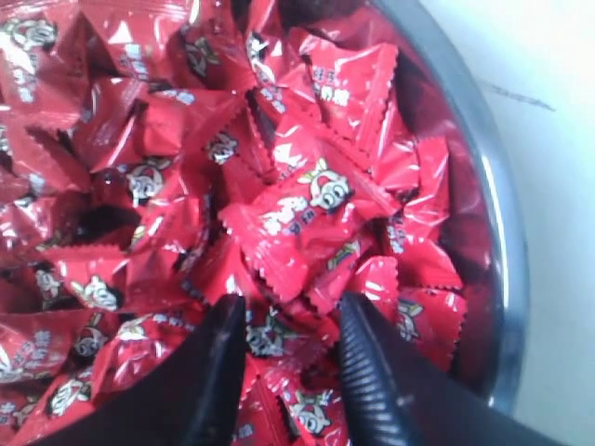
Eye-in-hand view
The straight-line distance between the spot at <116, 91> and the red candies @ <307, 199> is 2.8 inches.
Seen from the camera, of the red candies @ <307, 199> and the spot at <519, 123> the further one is the spot at <519, 123>.
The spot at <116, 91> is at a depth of 5.7 inches.
